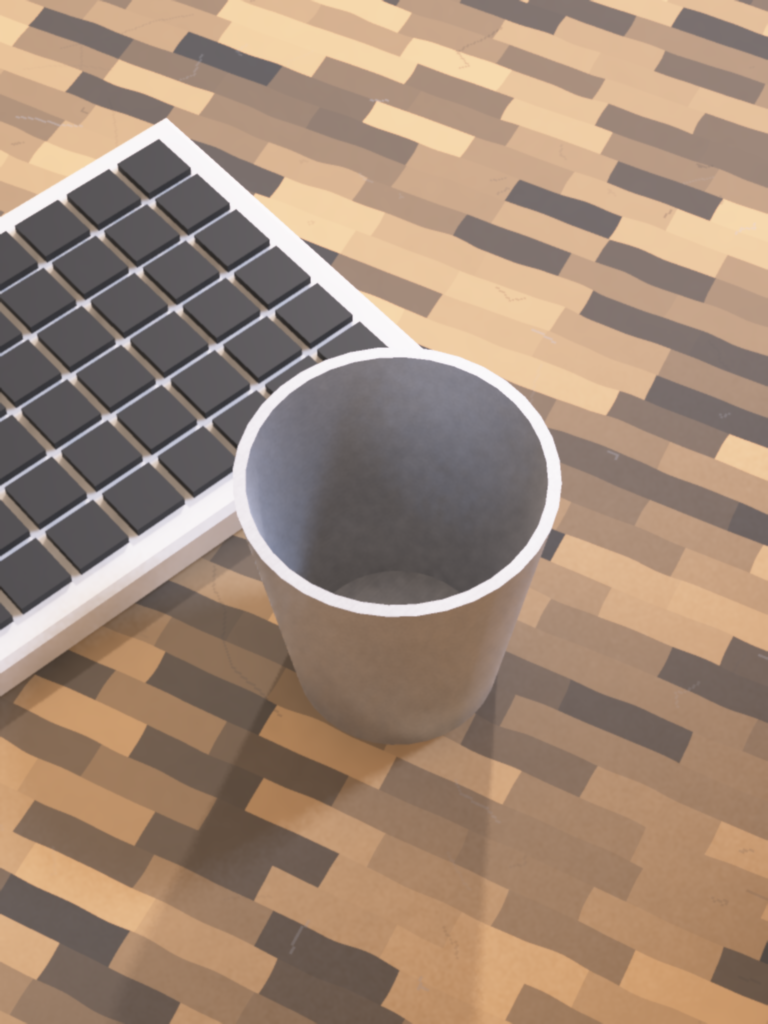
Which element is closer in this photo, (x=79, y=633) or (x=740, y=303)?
(x=79, y=633)

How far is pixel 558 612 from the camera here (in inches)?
23.13

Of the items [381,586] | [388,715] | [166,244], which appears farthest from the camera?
[166,244]

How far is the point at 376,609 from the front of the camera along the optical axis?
0.491 m

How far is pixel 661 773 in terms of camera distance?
56.0cm

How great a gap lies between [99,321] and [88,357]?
0.59 inches

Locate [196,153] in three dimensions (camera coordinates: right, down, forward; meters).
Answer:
(-0.057, -0.110, 0.664)

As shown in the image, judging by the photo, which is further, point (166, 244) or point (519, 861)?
point (166, 244)

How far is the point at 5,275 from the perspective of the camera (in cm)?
63.3

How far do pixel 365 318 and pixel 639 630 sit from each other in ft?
0.403

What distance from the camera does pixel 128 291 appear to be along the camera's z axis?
630 millimetres

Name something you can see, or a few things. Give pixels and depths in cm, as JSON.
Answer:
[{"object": "cup", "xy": [396, 527], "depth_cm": 57.7}]

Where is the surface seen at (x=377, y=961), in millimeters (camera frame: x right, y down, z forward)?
(-2, 110, 532)

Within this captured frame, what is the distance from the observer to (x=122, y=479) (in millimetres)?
592

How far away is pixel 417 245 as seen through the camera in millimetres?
661

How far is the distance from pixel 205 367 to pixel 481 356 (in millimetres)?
83

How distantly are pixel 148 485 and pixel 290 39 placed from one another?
0.636 ft

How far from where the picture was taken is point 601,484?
2.005 feet
